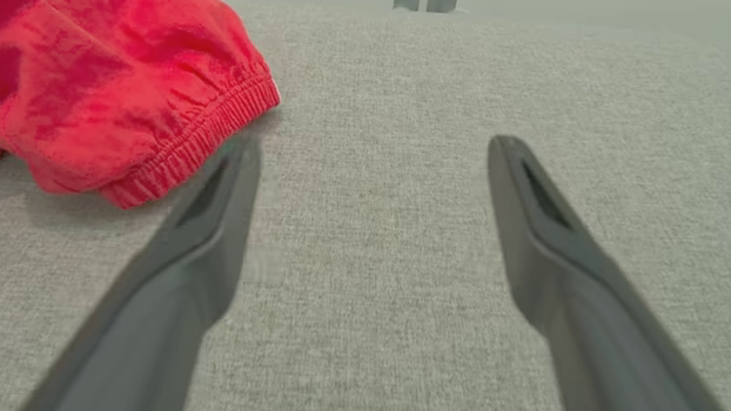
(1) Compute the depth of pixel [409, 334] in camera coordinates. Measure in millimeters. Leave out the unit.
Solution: 204
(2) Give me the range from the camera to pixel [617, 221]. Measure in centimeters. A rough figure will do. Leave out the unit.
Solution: 25
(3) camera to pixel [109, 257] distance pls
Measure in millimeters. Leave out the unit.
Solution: 216
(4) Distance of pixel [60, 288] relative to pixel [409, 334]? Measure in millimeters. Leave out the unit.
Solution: 124
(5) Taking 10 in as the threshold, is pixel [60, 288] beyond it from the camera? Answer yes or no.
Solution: No.
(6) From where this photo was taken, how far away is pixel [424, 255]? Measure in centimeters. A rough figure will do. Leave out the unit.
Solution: 23
